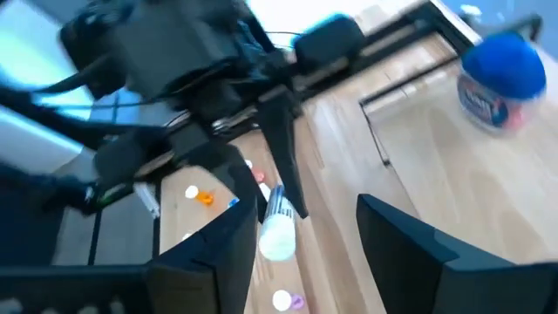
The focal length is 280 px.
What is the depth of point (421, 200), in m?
0.297
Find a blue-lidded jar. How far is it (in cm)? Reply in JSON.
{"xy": [502, 78], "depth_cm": 23.1}
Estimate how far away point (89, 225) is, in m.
2.090
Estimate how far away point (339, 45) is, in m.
0.187
